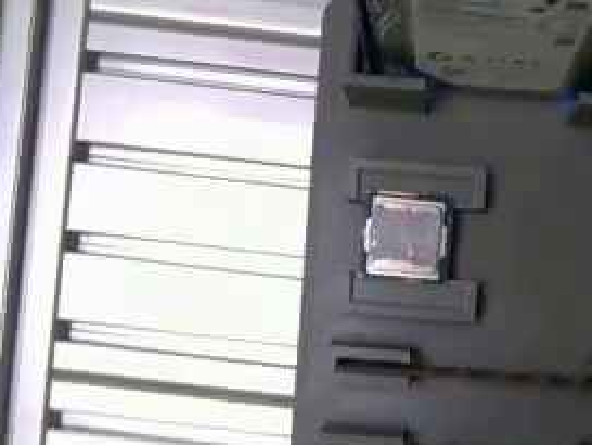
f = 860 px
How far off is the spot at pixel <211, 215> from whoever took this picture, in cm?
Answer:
38.9 centimetres
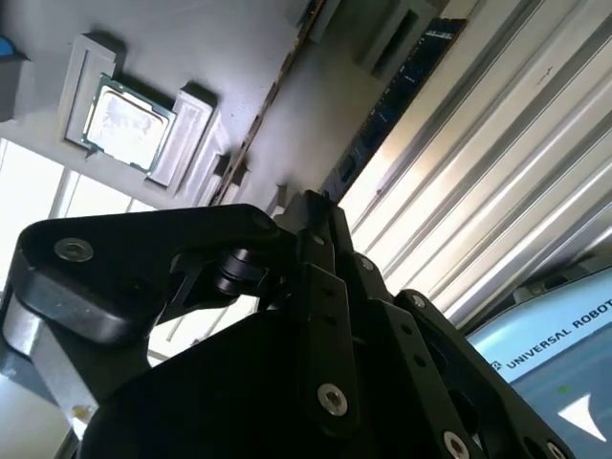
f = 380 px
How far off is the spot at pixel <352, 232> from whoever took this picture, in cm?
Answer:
23.8 centimetres
